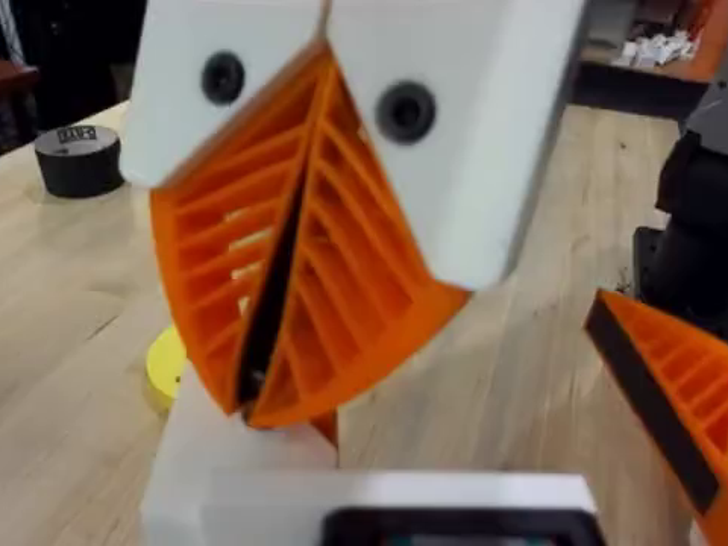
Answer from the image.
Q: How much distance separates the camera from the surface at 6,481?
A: 30.5 centimeters
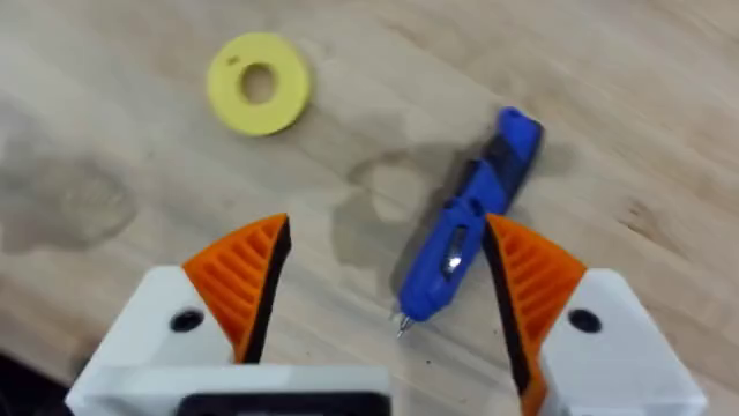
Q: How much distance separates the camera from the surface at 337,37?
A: 39.1 centimeters
